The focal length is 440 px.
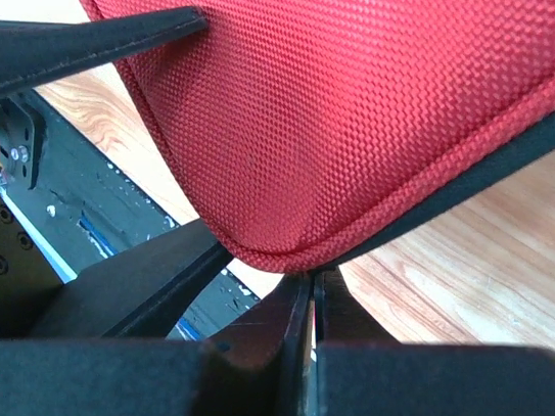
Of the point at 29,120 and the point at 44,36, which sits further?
the point at 29,120

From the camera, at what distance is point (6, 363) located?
3.5 cm

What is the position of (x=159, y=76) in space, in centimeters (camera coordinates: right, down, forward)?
(-3.3, -3.7, 12.9)

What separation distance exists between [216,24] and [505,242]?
0.419 feet

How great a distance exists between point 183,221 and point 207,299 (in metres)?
0.052

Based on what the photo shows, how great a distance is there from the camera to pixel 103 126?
321mm

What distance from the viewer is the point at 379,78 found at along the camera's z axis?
3.43 inches

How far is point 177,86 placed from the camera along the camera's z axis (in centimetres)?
12.6

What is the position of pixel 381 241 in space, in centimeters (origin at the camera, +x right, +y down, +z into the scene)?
(2.4, 0.8, 9.7)

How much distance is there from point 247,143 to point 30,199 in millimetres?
359

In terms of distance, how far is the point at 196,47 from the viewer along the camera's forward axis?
12.1cm

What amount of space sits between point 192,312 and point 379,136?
239 mm

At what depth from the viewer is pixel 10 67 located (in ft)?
0.306

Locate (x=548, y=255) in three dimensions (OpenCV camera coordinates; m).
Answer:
(0.100, 0.017, 0.150)

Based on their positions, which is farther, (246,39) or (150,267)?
(150,267)

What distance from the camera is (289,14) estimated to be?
10.1 cm

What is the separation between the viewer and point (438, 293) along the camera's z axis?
0.182 meters

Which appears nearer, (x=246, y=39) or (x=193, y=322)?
(x=246, y=39)

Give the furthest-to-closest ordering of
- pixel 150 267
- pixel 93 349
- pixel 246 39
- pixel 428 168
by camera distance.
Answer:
1. pixel 150 267
2. pixel 246 39
3. pixel 428 168
4. pixel 93 349

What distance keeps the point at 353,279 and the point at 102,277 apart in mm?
113

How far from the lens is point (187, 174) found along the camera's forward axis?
12.8cm

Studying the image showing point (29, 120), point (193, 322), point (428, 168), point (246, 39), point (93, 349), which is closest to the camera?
point (93, 349)

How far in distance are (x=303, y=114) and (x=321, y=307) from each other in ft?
0.145
